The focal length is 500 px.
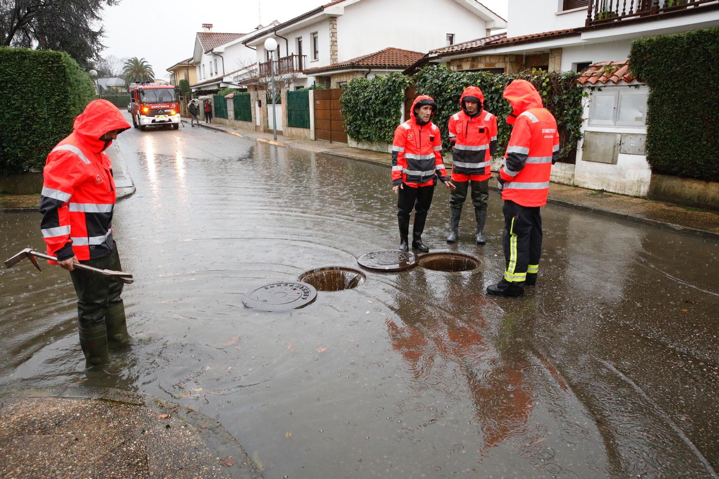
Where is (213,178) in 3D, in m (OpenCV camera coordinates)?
(-3.63, -1.51, 12.58)

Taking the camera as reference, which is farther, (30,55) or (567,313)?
(30,55)

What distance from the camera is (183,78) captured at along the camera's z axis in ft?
214

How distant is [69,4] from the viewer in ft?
71.3

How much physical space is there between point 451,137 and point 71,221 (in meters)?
4.76

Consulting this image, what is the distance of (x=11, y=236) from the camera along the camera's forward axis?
24.2ft

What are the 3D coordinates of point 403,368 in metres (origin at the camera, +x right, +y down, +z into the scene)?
(0.32, 0.93, 3.66)

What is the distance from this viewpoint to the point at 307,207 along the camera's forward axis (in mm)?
9117

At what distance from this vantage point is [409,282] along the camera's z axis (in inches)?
213

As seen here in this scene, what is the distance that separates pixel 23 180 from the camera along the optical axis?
10.4m

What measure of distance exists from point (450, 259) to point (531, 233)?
4.64ft

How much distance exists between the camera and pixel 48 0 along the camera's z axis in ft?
69.9

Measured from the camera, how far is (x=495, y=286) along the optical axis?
5047 millimetres

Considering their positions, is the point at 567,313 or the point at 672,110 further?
the point at 672,110

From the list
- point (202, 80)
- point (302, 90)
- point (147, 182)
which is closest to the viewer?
point (147, 182)

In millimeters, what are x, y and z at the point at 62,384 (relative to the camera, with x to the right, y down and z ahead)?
(-2067, 1010, 3510)

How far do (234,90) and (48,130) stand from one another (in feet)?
116

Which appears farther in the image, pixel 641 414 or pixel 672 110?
pixel 672 110

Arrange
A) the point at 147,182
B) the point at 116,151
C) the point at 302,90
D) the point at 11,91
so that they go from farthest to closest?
the point at 302,90 > the point at 116,151 > the point at 147,182 > the point at 11,91

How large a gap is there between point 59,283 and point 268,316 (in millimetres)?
2580

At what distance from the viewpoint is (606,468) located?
2.64m

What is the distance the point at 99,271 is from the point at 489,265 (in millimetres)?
4129

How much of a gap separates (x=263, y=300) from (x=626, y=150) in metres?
7.72
